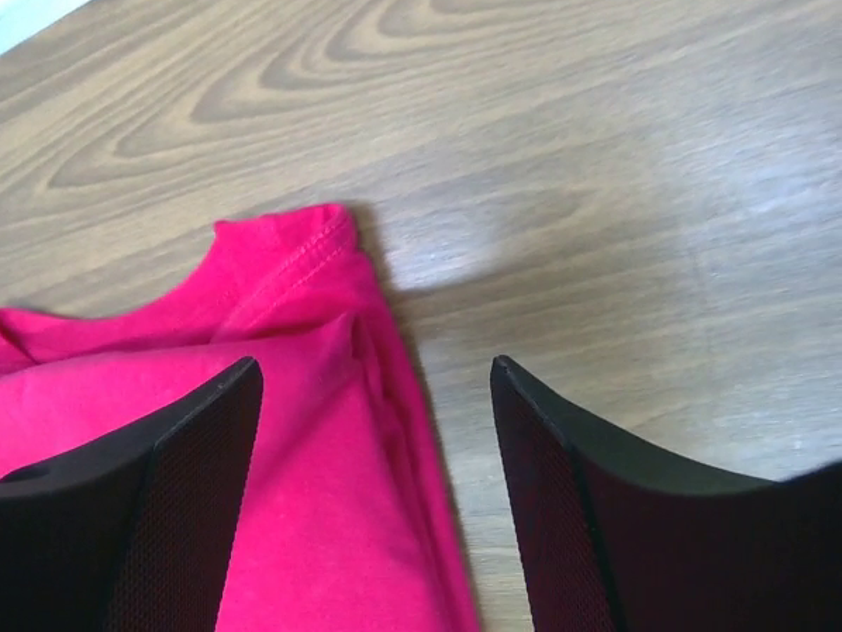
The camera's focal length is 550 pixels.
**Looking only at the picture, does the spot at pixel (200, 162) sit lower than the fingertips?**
no

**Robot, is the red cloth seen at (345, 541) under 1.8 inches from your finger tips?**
no

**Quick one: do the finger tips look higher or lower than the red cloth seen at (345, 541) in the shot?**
higher

